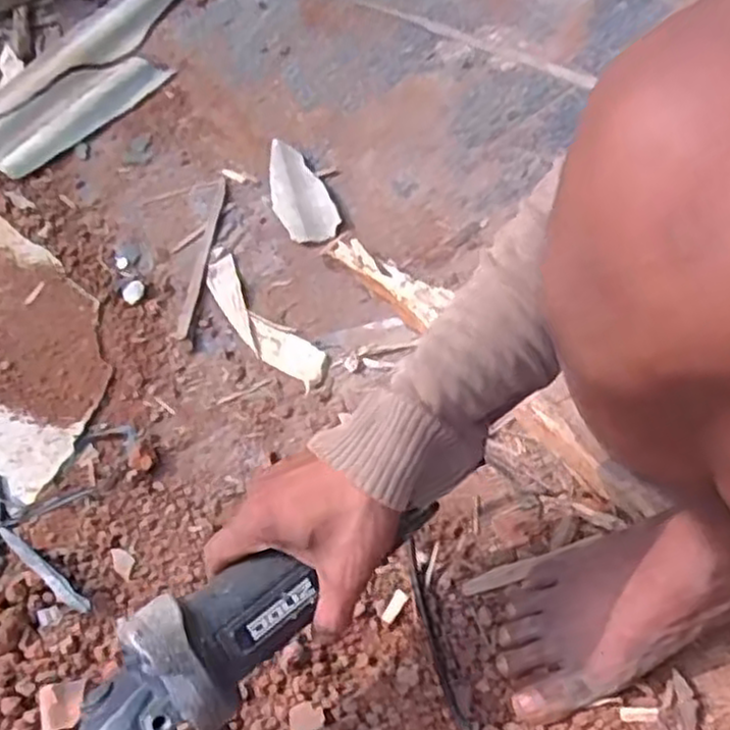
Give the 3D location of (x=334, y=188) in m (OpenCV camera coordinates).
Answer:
(-0.035, -0.195, 0.869)

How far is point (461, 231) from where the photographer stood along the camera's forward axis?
32.31 inches

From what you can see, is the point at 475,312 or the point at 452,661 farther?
the point at 452,661

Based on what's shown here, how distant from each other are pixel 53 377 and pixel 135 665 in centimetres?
39.0

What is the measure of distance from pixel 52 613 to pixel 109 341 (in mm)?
278

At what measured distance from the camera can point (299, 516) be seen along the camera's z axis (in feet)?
1.41

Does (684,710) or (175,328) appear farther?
(175,328)

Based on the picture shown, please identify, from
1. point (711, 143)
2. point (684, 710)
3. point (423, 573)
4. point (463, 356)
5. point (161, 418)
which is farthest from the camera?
point (161, 418)

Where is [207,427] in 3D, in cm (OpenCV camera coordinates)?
(-14.4, 5.8, 69.5)

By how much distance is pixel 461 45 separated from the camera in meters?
0.99

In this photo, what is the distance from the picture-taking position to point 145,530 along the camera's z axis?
624 millimetres

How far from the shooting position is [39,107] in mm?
948

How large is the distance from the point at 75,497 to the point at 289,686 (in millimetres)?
245

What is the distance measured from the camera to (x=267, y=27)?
1026 mm

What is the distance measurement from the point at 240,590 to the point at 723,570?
30.1cm

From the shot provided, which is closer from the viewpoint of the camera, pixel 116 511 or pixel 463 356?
pixel 463 356

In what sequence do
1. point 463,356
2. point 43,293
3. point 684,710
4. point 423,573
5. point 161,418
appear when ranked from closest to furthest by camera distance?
point 463,356 → point 684,710 → point 423,573 → point 161,418 → point 43,293

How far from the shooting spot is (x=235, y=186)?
87.0 centimetres

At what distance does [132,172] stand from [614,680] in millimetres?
724

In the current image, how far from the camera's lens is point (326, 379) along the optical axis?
2.351 feet

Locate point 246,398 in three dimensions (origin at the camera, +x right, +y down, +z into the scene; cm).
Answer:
(-11.1, 3.1, 71.0)

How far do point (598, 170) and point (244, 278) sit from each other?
620mm

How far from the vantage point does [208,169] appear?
0.90 m
